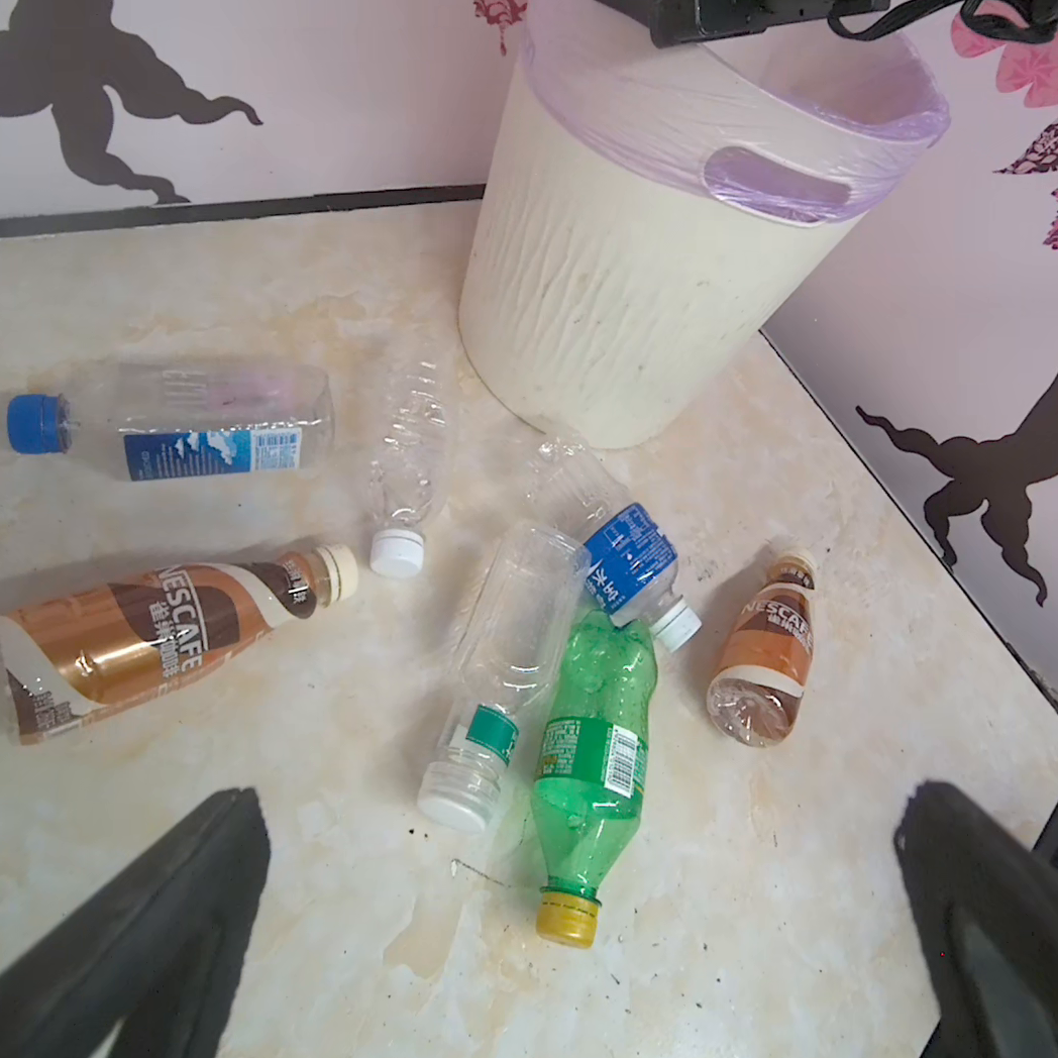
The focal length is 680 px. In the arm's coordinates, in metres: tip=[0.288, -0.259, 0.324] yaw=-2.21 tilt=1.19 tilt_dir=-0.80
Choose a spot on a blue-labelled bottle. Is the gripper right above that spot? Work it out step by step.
Blue-labelled bottle: at (633, 569)
Going straight down, the gripper lands at: (324, 981)
Error right in the picture ~ 0.146 m
Error up in the picture ~ 0.207 m
Picture right, in the arm's axes = (cos(yaw), sin(yaw)) = (cos(-2.21), sin(-2.21)) = (-0.597, -0.803)
Picture up, in the arm's axes = (-sin(yaw), cos(yaw)) = (0.803, -0.597)
Move = error right * picture right + error up * picture up = 0.146 * (-0.597, -0.803) + 0.207 * (0.803, -0.597) = (0.079, -0.241) m
Target = tip + move = (0.288, -0.259) + (0.079, -0.241) = (0.367, -0.500) m
Distance to move = sqrt(0.079**2 + (-0.241)**2) = 0.254 m
Lined up (within 0.02 m)? 0.254 >= 0.02, so no
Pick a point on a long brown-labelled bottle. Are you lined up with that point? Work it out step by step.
Long brown-labelled bottle: at (163, 644)
Going straight down, the gripper lands at: (324, 981)
Error right in the picture ~ -0.106 m
Error up in the picture ~ 0.113 m
Picture right, in the arm's axes = (cos(yaw), sin(yaw)) = (cos(-2.21), sin(-2.21)) = (-0.597, -0.803)
Picture up, in the arm's axes = (-sin(yaw), cos(yaw)) = (0.803, -0.597)
Move = error right * picture right + error up * picture up = -0.106 * (-0.597, -0.803) + 0.113 * (0.803, -0.597) = (0.154, 0.018) m
Target = tip + move = (0.288, -0.259) + (0.154, 0.018) = (0.442, -0.241) m
Distance to move = sqrt(0.154**2 + 0.018**2) = 0.155 m
Lined up (within 0.02 m)? 0.155 >= 0.02, so no
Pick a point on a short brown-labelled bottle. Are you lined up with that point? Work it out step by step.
Short brown-labelled bottle: at (764, 652)
Going straight down, the gripper lands at: (324, 981)
Error right in the picture ~ 0.240 m
Error up in the picture ~ 0.167 m
Picture right, in the arm's axes = (cos(yaw), sin(yaw)) = (cos(-2.21), sin(-2.21)) = (-0.597, -0.803)
Picture up, in the arm's axes = (-sin(yaw), cos(yaw)) = (0.803, -0.597)
Move = error right * picture right + error up * picture up = 0.240 * (-0.597, -0.803) + 0.167 * (0.803, -0.597) = (-0.009, -0.292) m
Target = tip + move = (0.288, -0.259) + (-0.009, -0.292) = (0.279, -0.551) m
Distance to move = sqrt((-0.009)**2 + (-0.292)**2) = 0.292 m
Lined up (within 0.02 m)? 0.292 >= 0.02, so no
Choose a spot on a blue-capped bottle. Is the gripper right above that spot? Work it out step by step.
Blue-capped bottle: at (185, 433)
Going straight down, the gripper lands at: (324, 981)
Error right in the picture ~ -0.133 m
Error up in the picture ~ 0.225 m
Picture right, in the arm's axes = (cos(yaw), sin(yaw)) = (cos(-2.21), sin(-2.21)) = (-0.597, -0.803)
Picture up, in the arm's axes = (-sin(yaw), cos(yaw)) = (0.803, -0.597)
Move = error right * picture right + error up * picture up = -0.133 * (-0.597, -0.803) + 0.225 * (0.803, -0.597) = (0.260, -0.028) m
Target = tip + move = (0.288, -0.259) + (0.260, -0.028) = (0.548, -0.287) m
Distance to move = sqrt(0.260**2 + (-0.028)**2) = 0.262 m
Lined up (within 0.02 m)? 0.262 >= 0.02, so no
